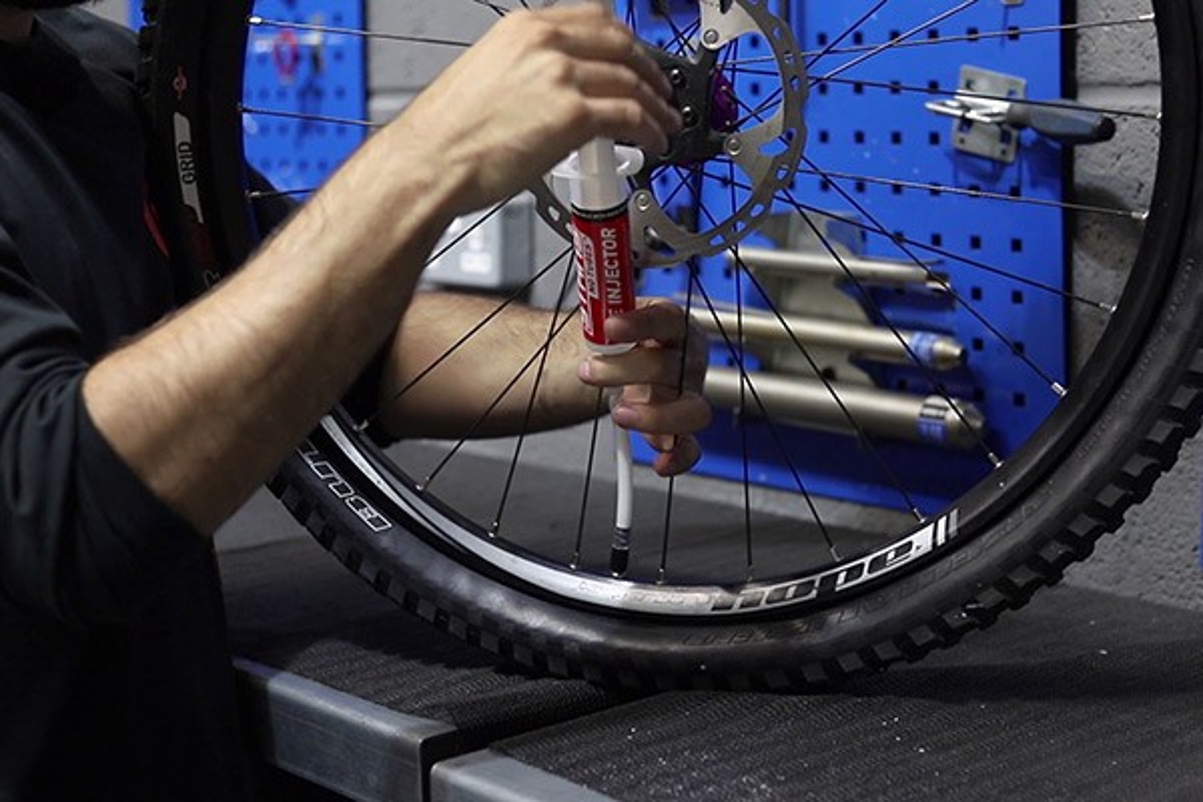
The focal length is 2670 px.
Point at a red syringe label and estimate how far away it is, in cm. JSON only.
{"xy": [602, 269], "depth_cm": 155.6}
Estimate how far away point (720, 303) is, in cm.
210.6
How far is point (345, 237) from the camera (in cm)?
136.4
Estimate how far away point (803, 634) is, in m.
1.607
